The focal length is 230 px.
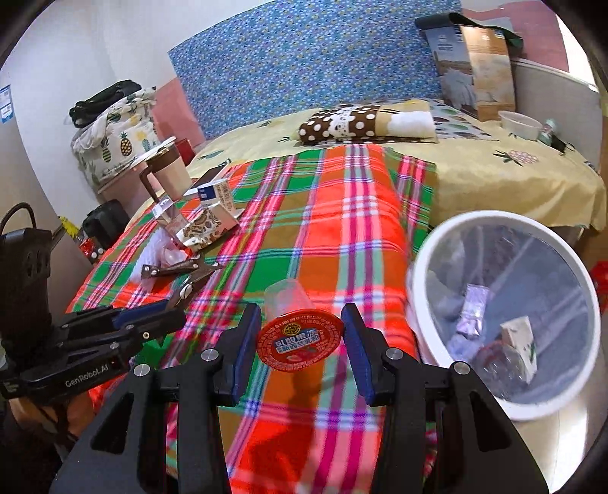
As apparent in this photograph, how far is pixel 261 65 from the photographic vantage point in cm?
108.3

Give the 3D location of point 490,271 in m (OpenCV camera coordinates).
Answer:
(0.278, 0.027, 0.251)

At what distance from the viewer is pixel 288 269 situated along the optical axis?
0.241 m

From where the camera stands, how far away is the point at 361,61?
0.981 meters

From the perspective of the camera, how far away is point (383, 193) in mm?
302

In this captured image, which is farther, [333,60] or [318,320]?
[333,60]

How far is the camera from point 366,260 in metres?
0.218

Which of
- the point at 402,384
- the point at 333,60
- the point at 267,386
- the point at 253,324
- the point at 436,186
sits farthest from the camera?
the point at 333,60

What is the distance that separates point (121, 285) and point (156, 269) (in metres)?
0.127

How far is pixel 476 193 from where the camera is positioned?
0.442 m

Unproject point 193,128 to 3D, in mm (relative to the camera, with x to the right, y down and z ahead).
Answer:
(-754, -898, 1411)

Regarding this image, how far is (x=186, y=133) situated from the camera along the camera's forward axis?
1.433 m

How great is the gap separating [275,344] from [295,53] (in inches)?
59.62

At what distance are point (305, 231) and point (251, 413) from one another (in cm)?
20.2

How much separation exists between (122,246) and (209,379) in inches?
20.35

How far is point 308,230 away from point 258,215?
0.318 feet

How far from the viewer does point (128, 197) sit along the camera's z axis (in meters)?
1.040

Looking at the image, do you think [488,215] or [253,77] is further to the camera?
[253,77]

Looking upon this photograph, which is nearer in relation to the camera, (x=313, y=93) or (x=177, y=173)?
(x=177, y=173)

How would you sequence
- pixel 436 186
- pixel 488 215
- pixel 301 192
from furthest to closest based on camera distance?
pixel 436 186 > pixel 301 192 > pixel 488 215

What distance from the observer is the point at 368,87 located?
3.578 feet

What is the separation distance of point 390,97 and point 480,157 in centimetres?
92.1

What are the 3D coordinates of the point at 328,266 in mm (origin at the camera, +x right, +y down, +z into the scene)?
(31, 14, 231)
